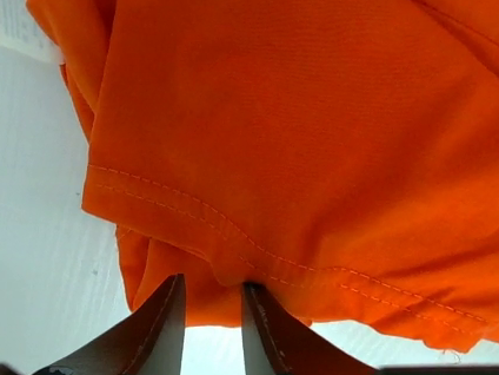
Q1. Which half of the picture would contain the part of the orange fabric near [344, 125], right or left, after a flip that keeps the left and right edges where they are?
A1. right

Q2. Suppose a fan blew on the orange fabric near [344, 125] from the side that faces the centre of the picture. Which way would it get pushed, left or right?
A2. right

